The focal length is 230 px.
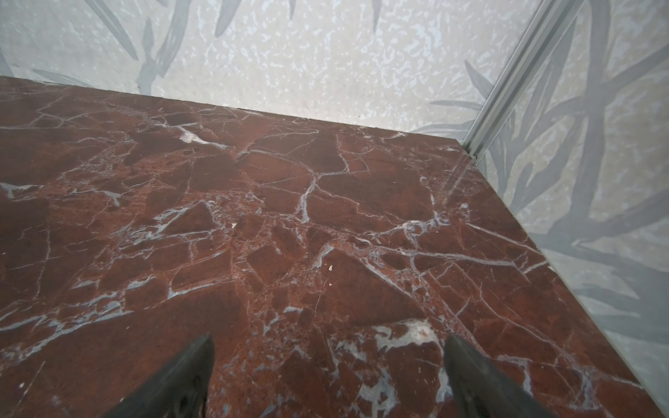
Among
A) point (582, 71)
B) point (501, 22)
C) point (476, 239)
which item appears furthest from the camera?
point (501, 22)

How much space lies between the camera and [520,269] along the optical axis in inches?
9.81

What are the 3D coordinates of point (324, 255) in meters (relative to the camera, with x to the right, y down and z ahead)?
(-0.002, 0.040, 0.225)

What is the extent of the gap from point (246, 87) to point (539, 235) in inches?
20.11

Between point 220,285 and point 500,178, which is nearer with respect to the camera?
point 220,285

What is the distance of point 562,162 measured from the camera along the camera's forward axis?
32.3 cm

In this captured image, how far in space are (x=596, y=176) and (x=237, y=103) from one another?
52.6 cm

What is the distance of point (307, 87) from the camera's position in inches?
16.15

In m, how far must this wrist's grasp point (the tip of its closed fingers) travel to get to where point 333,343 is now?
0.089

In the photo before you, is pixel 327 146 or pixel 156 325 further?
pixel 327 146

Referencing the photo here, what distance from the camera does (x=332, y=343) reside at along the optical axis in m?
0.174

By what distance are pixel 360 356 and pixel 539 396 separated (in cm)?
13.3

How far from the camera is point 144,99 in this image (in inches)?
14.58

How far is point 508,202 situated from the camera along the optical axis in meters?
0.398

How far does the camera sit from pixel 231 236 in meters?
0.223

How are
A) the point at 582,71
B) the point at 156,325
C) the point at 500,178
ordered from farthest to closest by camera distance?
the point at 500,178 > the point at 582,71 > the point at 156,325

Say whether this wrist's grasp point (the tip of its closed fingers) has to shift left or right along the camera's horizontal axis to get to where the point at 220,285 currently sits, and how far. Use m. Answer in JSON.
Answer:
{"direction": "left", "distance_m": 0.087}

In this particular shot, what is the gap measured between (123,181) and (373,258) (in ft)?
0.897

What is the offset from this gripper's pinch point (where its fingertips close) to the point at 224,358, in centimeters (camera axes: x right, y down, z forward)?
(-6.9, 4.2, 6.2)

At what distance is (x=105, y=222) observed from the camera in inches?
8.40

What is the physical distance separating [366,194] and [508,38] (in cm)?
34.2

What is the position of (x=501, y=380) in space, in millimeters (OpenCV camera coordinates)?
(51, 46, 68)

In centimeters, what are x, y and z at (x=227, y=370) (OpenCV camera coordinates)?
(-6.5, 9.7, 15.3)

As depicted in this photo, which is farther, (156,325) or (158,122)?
(158,122)

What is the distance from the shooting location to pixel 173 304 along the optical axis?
17.5 centimetres

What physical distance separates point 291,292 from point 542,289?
0.819ft

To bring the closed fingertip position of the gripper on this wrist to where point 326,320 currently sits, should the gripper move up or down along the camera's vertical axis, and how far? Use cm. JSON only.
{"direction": "down", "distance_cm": 2.9}
